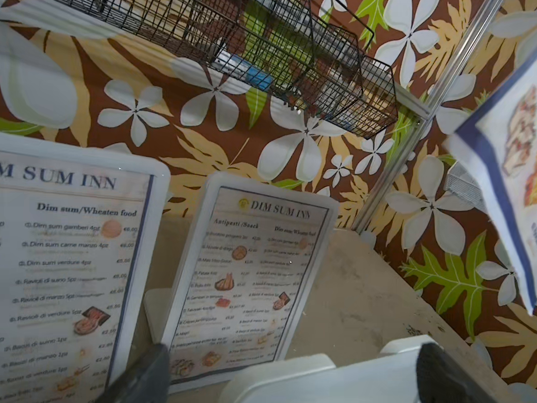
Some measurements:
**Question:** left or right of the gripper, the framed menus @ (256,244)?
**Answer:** left

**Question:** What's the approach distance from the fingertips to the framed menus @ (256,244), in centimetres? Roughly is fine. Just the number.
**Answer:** 19

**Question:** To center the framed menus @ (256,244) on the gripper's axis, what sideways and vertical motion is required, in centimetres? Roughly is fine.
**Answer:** left 4, down 10

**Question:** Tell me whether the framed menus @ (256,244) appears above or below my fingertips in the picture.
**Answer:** above

